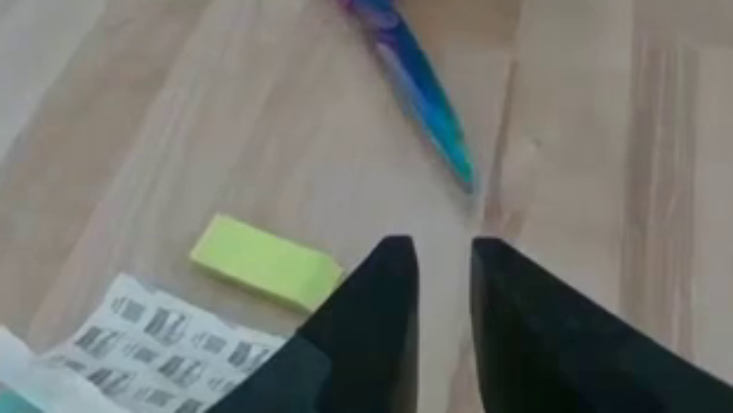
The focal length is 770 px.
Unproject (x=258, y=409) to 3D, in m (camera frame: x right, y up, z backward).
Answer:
(-0.009, -0.016, -0.062)

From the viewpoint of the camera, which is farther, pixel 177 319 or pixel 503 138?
pixel 503 138

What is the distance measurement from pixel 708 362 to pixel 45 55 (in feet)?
0.94

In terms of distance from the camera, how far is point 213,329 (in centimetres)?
23.8

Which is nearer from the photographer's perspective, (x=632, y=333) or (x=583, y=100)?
(x=632, y=333)

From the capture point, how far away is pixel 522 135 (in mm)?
287

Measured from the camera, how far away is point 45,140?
303 mm

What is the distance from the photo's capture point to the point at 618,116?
28.9 centimetres

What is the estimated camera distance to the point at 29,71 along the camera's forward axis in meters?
0.33

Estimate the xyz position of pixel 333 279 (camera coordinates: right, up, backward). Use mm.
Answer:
(-11, -24, -255)

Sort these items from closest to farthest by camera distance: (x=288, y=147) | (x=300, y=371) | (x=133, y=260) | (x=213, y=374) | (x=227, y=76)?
(x=300, y=371)
(x=213, y=374)
(x=133, y=260)
(x=288, y=147)
(x=227, y=76)

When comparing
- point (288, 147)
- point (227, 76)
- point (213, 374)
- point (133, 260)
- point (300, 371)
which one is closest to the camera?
point (300, 371)

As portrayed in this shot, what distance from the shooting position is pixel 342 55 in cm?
31.7

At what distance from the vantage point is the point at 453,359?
0.788 feet

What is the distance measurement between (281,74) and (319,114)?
1.13 inches

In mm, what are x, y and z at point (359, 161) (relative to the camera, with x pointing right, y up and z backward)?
(-3, 17, -286)

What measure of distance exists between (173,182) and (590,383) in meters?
0.24

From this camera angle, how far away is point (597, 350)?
0.07 m

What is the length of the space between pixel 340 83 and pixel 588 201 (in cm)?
10.8

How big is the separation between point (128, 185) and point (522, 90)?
0.16 metres

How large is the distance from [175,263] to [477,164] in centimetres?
11.3

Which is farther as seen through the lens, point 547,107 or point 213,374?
point 547,107

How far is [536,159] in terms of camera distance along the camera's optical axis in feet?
0.92
